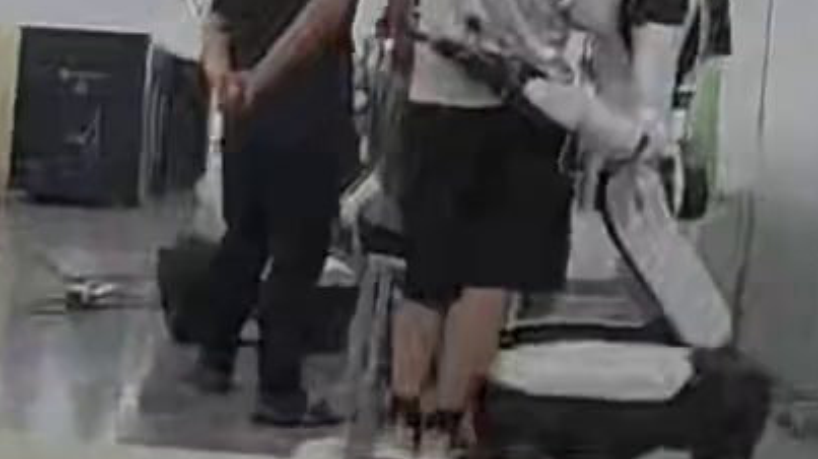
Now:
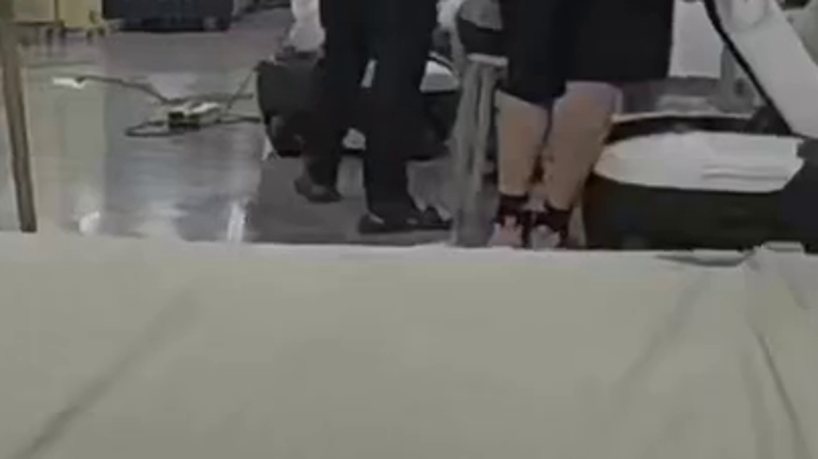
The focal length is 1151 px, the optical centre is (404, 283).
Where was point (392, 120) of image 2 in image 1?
[289, 315]
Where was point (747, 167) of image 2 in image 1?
[638, 375]
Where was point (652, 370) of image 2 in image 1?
out of view
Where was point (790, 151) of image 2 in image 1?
[680, 360]
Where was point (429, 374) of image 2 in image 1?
out of view
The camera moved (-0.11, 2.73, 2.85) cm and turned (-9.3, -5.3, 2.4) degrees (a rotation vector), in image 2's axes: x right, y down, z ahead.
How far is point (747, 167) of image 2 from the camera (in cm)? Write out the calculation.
In image 1: (638, 375)
Lens distortion: too large to triangulate
Estimated depth ≈ 252.6 cm
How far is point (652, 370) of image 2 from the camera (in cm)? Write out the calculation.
In image 1: out of view, so can't triangulate
Estimated depth ≈ 83.8 cm
